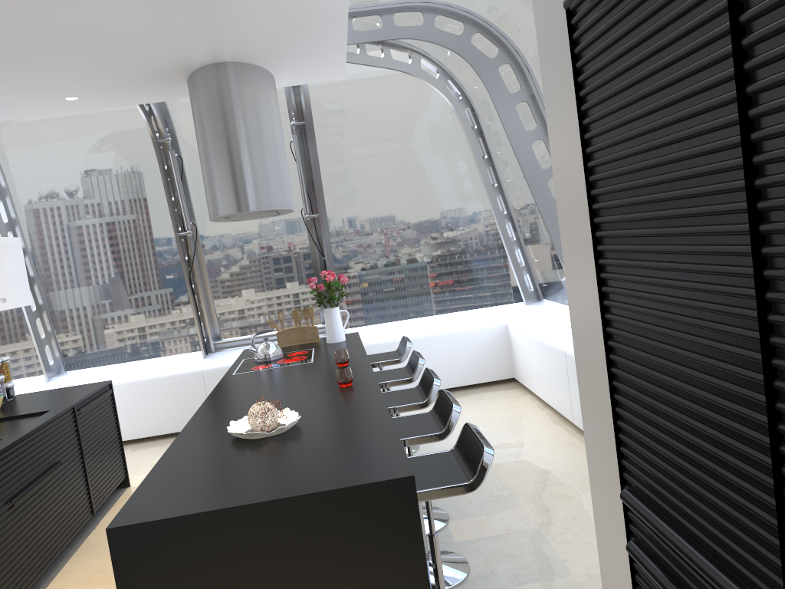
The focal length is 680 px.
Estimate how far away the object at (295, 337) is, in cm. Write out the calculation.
Opposite edges: (277, 339), (318, 332)
Physical size ~ 36.1 cm
Size in the image = sqrt((318 - 277)**2 + (339 - 332)**2) = 42 px
Depth = focal length * physical size / size in the image = 680 * 36.1 / 42 = 584.5 cm
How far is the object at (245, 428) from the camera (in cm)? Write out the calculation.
Opposite edges: (228, 431), (300, 416)
Physical size ~ 33.9 cm
Size in the image = sqrt((300 - 228)**2 + (431 - 416)**2) = 74 px
Depth = focal length * physical size / size in the image = 680 * 33.9 / 74 = 311.5 cm
